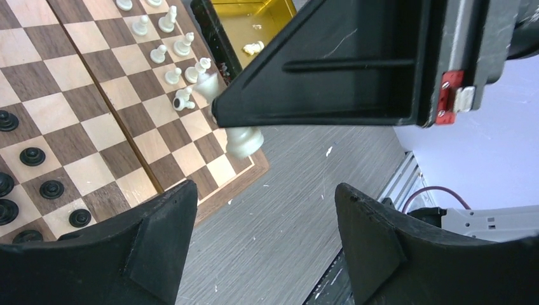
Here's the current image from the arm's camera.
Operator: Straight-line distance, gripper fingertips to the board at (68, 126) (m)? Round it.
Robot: 0.20
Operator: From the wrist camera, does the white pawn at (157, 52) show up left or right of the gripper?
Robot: left
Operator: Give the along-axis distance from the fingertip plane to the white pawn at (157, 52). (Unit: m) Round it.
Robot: 0.19
